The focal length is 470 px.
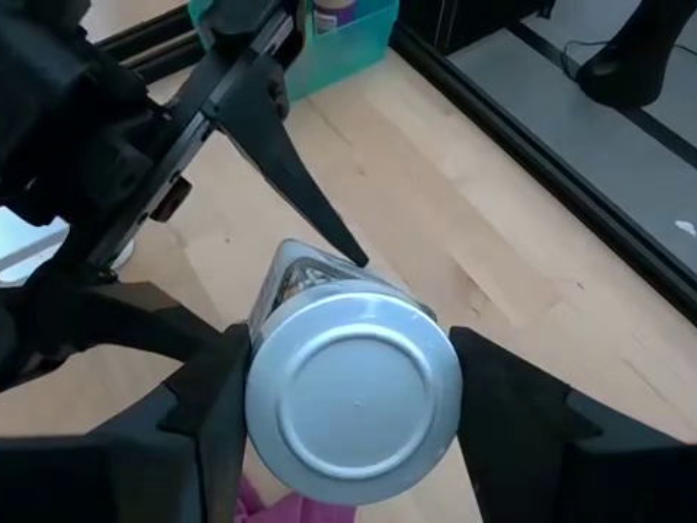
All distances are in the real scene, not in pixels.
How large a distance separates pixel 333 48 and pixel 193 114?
1.070 feet

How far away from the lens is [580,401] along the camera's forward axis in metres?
0.072

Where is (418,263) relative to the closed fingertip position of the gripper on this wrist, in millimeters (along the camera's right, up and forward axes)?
(56, 17, 287)

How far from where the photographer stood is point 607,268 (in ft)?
1.300

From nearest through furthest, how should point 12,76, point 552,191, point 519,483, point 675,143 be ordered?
point 519,483 < point 12,76 < point 552,191 < point 675,143

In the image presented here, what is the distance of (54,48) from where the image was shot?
0.109 meters

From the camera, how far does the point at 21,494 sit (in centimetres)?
3.4

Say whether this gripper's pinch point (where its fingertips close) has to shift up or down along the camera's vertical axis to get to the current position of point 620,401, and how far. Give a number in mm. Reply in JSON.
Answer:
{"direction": "down", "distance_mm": 81}

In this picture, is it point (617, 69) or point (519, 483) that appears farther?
point (617, 69)

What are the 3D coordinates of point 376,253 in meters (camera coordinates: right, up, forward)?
(0.023, 0.007, 0.401)

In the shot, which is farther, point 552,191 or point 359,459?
point 552,191

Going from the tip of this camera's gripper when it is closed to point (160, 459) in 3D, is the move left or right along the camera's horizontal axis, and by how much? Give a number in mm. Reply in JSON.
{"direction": "left", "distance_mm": 21}

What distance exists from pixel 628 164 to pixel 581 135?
16.6cm

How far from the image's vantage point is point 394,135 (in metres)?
0.461

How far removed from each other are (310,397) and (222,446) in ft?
0.086

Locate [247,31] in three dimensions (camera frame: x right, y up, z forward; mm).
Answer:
(-34, 76, 153)

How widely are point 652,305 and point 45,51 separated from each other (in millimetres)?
421

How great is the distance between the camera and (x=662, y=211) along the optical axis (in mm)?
1446

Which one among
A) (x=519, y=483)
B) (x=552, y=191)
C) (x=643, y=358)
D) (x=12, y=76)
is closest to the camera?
(x=519, y=483)

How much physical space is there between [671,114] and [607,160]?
31.8 cm

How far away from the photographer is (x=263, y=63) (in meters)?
0.156

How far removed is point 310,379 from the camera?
0.089 metres

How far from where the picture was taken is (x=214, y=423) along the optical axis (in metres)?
0.064

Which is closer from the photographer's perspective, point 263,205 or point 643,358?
point 643,358

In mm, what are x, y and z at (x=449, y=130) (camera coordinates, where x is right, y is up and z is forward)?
(96, 127, 464)

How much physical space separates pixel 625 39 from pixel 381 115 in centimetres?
145.8

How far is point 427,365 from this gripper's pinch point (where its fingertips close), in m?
0.022
